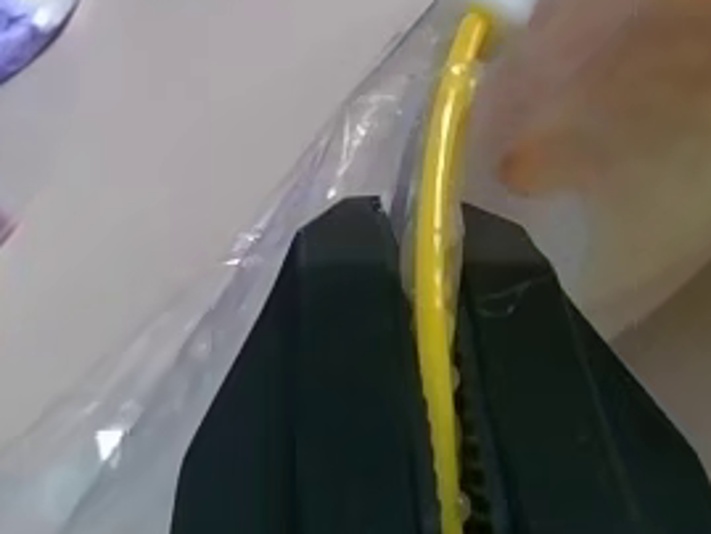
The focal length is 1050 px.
[INFO] larger camera distance pixel column 59, row 38 or pixel column 265, row 321: Pixel column 59, row 38.
[INFO] line length pixel column 265, row 321 to pixel column 59, row 38: 53.1 cm.
[INFO] measured distance pixel column 643, row 440 to pixel column 381, row 339: 1.7 cm.
[INFO] pixel column 376, row 368 depth value: 6.8 cm.
